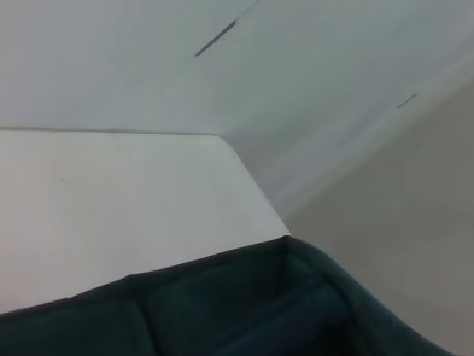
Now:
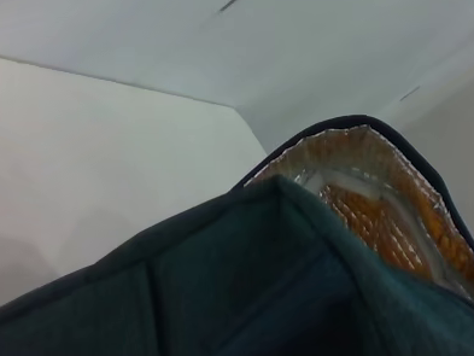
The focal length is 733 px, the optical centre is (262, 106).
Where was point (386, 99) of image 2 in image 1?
[381, 109]
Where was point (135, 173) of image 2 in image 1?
[105, 227]
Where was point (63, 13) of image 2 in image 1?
[21, 77]
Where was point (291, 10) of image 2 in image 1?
[268, 46]
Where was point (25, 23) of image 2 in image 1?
out of view
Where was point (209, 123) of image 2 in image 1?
[191, 156]
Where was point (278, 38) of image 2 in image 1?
[257, 71]
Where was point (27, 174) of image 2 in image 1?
out of view
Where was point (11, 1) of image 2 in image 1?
out of view
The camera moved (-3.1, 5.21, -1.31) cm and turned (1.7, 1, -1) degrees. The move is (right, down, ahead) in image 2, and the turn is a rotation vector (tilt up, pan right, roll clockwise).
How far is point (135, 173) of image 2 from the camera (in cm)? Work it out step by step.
Match in image 1: (105, 227)
Lens distortion: small
With the camera's turn undone = (105, 227) rotated by (-1.7, -1, 1) degrees = (88, 247)
Shift in y = 247 - 173 = 74 px
Pixels from centre = 247 - 106 = 141 px
Depth = (focal length * move down - pixels from centre * move ahead) / shift = (733 * 5.21 - 141 * (-1.31)) / 74 = (3818.93 - (-184.71)) / 74 = 4003.64 / 74 = 54.1 cm
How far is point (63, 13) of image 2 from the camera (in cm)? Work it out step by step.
Match in image 1: (21, 77)
Lens distortion: small
With the camera's turn undone = (21, 77) rotated by (-1.7, -1, 1) degrees = (7, 94)
Shift in y = 94 - 13 = 81 px
Pixels from centre = 94 - 106 = -12 px
Depth = (focal length * move down - pixels from centre * move ahead) / shift = (733 * 5.21 - (-12) * (-1.31)) / 81 = (3818.93 - 15.72) / 81 = 3803.21 / 81 = 47.0 cm
